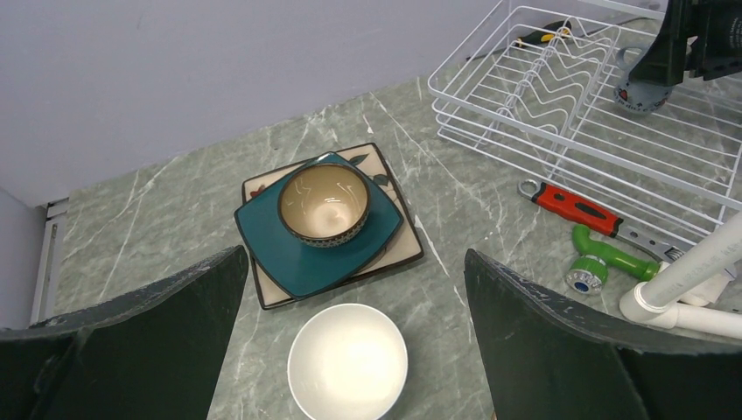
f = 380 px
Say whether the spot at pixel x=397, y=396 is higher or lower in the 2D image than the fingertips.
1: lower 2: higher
1
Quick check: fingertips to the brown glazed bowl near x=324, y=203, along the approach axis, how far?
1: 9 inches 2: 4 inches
1
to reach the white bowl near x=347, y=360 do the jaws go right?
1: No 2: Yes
1
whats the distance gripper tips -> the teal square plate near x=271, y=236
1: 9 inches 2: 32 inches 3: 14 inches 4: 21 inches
3
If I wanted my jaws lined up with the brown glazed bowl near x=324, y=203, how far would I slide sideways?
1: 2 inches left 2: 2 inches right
1
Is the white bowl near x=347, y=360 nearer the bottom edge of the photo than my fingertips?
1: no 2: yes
2
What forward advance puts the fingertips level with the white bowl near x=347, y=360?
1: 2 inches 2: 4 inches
1
